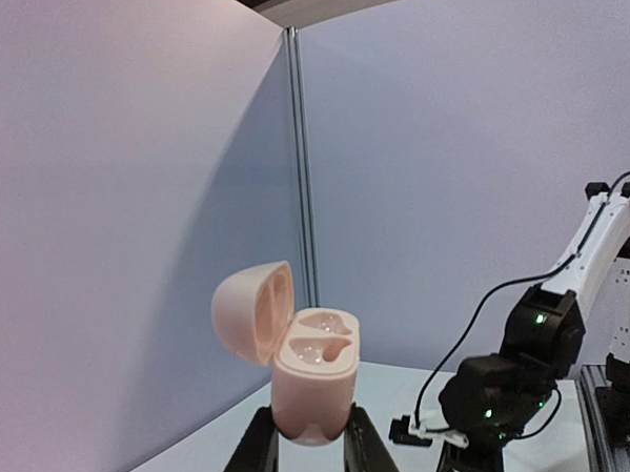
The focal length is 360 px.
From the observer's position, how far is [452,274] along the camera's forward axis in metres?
0.81

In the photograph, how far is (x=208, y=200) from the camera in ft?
2.27

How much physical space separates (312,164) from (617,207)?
0.76m

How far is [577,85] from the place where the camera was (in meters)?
0.60

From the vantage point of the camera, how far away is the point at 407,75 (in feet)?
2.62

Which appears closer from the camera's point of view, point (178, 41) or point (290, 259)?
point (178, 41)

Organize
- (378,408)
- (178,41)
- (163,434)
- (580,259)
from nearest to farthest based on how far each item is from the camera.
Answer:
(580,259)
(163,434)
(178,41)
(378,408)

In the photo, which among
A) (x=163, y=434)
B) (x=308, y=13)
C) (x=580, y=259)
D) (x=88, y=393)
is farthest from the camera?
(x=308, y=13)

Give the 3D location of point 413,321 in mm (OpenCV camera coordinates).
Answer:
(253, 217, 876)

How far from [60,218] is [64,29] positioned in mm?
291

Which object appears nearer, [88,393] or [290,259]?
[88,393]

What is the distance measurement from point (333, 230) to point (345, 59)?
1.524 feet

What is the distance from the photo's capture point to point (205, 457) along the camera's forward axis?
52.9 cm

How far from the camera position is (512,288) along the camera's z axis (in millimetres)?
739

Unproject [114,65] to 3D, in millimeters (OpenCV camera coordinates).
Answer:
(-328, -280, 480)

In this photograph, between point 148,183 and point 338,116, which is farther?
point 338,116

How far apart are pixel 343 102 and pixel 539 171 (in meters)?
0.52

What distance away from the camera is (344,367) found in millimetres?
82

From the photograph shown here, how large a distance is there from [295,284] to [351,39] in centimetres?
67.7

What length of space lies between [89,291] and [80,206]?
0.13m

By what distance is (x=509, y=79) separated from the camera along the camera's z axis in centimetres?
67.9

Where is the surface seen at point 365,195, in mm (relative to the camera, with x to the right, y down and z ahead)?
(128, -104, 901)

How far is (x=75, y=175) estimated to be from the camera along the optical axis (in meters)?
0.44
